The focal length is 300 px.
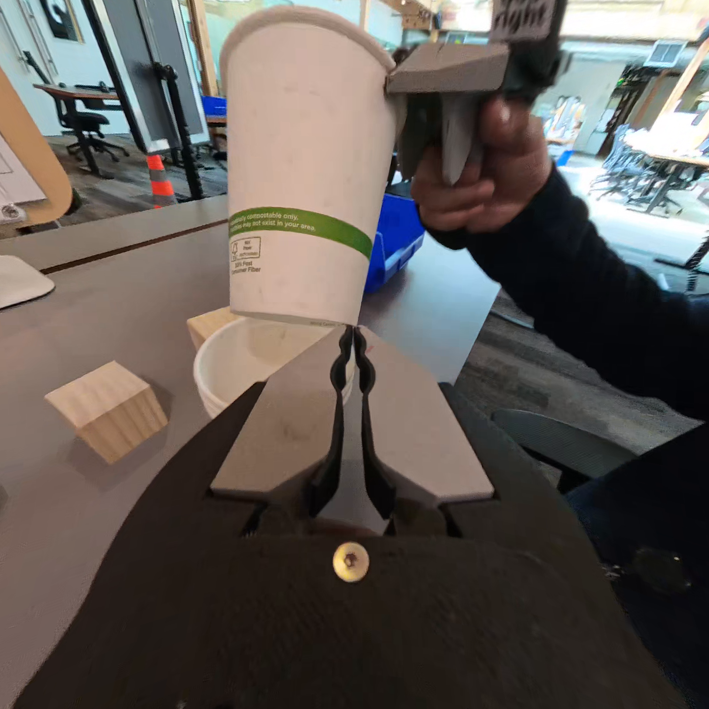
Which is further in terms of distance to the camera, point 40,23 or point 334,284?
point 40,23

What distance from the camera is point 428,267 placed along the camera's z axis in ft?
1.923

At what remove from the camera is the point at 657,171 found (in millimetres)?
4548

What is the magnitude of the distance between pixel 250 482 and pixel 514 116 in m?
0.228

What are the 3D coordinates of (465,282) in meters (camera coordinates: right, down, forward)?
(0.206, -0.133, 0.551)

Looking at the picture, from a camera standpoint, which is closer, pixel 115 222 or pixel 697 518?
pixel 697 518

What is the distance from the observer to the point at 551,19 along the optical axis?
0.184 metres

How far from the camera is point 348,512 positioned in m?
0.230

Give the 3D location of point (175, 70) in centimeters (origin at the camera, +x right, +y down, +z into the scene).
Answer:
(-44.0, -69.7, 73.0)

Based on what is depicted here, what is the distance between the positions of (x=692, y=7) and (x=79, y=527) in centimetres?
816.9

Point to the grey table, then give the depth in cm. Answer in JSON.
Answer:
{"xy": [96, 287], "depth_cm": 42.5}

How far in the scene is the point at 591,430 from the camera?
4.338 ft

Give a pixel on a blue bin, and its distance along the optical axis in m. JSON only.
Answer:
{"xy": [395, 237], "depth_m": 0.604}

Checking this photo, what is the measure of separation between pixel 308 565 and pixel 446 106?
18.9 cm

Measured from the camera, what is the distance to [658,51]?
4702 mm

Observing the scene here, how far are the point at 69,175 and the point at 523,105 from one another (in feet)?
16.243

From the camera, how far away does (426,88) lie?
0.126m

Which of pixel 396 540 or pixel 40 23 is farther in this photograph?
pixel 40 23

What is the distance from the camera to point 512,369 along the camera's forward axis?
158.4cm
